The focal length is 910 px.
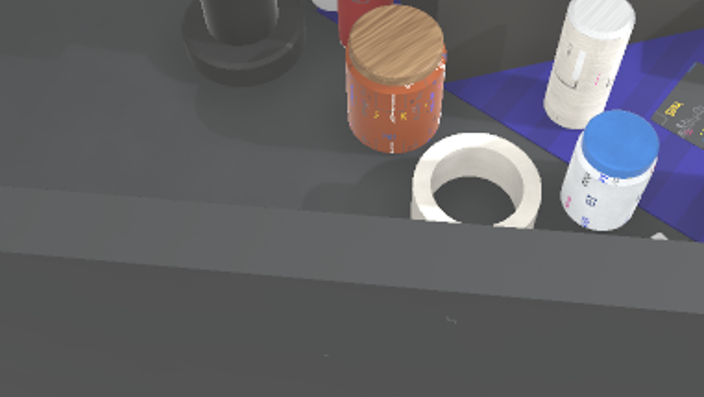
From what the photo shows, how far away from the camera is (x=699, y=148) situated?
2.685 feet

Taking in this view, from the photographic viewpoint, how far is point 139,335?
0.947ft

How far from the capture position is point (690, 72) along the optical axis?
2.819ft

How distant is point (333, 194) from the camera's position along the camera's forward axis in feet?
2.643

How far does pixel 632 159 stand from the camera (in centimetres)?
69.8

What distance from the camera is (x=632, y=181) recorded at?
0.709 m

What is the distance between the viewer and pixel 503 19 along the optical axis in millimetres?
799

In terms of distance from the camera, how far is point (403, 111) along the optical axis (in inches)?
30.04
